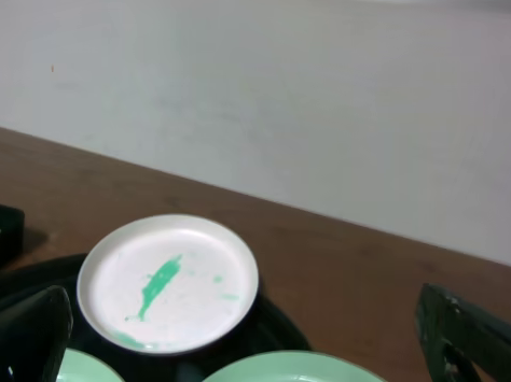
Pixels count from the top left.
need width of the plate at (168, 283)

Approximately 0.179 m

